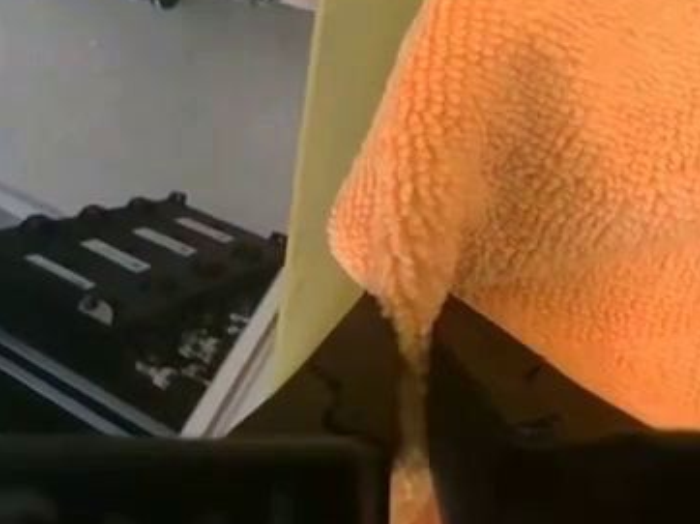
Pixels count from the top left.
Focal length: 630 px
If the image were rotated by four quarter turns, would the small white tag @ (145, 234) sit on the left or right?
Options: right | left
left
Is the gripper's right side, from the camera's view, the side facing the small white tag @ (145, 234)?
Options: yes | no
no
